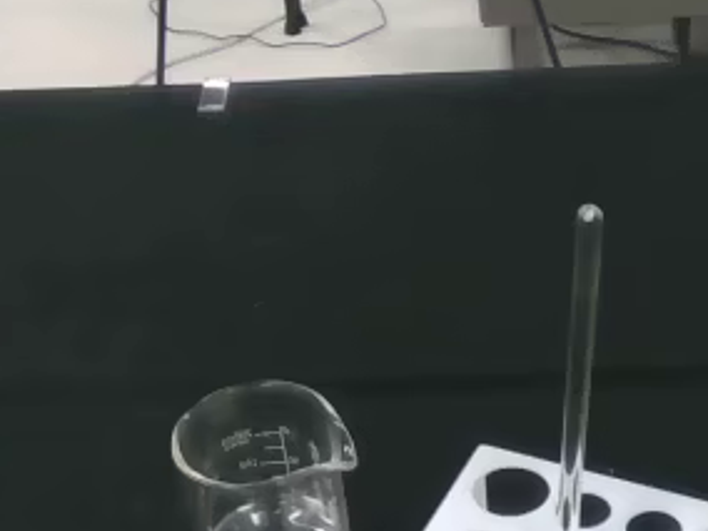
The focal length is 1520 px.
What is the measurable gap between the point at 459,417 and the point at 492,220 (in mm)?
183

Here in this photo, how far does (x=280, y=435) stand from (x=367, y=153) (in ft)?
1.196

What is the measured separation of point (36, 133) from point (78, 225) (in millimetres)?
125

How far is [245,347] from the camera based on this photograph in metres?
0.834

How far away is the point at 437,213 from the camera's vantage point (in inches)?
36.53

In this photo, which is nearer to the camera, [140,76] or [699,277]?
[699,277]

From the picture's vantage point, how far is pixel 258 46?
2830 millimetres

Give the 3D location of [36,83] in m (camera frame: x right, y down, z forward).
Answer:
(-0.550, -0.316, 2.759)

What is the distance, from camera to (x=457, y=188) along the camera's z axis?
0.947 metres

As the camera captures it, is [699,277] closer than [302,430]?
No

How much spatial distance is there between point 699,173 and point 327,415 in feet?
1.310

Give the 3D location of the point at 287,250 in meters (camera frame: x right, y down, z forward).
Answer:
(-0.039, -0.009, 0.907)

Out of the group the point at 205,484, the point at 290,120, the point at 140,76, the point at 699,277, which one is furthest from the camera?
the point at 140,76

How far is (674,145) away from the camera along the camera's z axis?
965mm

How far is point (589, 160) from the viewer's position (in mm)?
960

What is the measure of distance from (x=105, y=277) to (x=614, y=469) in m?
0.335

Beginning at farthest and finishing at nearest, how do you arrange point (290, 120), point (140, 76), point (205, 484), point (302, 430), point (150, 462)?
point (140, 76) > point (290, 120) > point (150, 462) > point (302, 430) > point (205, 484)

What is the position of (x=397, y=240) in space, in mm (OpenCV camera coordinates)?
(26, -15, 906)

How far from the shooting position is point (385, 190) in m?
0.952

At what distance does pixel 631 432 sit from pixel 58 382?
305 mm

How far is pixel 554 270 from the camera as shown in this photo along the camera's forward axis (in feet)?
2.837

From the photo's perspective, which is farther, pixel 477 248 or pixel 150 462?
pixel 477 248

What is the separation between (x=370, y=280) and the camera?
2.872 feet
